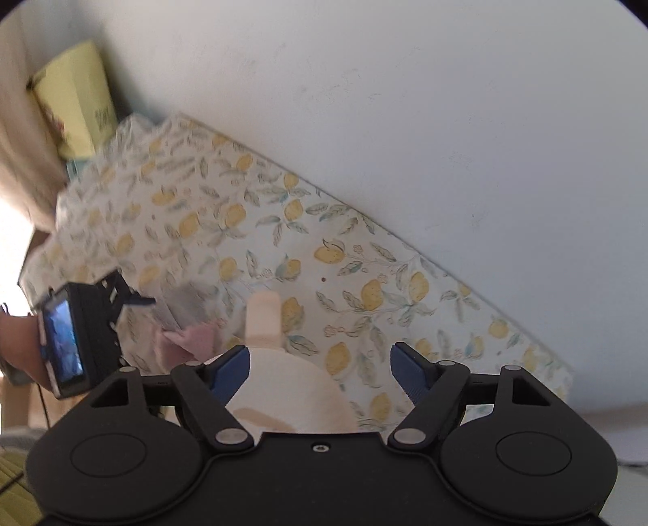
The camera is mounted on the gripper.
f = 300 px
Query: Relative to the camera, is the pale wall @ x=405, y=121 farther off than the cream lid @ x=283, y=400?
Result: Yes
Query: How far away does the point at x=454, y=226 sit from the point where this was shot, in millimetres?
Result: Roughly 376 millimetres.
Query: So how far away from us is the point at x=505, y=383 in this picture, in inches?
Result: 3.0 inches.
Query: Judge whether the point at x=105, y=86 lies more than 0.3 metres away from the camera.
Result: Yes
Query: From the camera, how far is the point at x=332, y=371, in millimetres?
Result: Close to 391 millimetres.
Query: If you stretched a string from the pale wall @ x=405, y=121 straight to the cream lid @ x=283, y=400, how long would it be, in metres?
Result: ~0.307 metres
